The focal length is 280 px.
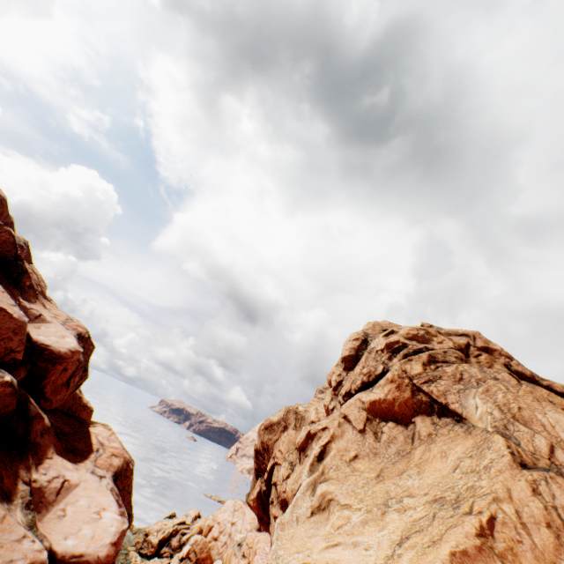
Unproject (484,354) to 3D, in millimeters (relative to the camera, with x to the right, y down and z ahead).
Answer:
(20048, 7207, 27953)

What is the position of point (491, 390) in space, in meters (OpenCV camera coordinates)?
(15.25, 7.93, 20.55)

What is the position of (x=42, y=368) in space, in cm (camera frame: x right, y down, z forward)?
(-2048, 743, 2414)

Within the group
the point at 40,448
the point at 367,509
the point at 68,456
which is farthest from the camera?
the point at 68,456

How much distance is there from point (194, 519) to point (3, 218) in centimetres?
5294

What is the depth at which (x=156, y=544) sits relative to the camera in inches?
1603

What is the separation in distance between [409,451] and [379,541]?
6666mm

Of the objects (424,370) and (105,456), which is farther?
(105,456)

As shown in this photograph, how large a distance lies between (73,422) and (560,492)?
36.1m

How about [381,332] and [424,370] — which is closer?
[424,370]

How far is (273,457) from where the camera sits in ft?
82.8

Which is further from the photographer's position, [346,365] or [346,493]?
[346,365]

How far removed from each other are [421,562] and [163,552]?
4724 cm

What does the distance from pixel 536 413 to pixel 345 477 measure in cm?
1388

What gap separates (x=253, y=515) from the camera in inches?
1697

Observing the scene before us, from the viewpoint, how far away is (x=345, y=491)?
53.4 ft

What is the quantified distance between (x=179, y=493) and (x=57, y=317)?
221ft

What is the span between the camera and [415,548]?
40.3 ft

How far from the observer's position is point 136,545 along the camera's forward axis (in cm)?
4053

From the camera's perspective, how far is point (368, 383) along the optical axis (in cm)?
2373

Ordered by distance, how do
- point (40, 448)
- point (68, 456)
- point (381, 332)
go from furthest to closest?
point (381, 332) → point (68, 456) → point (40, 448)

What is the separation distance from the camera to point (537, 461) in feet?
52.7

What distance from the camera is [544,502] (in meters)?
13.8
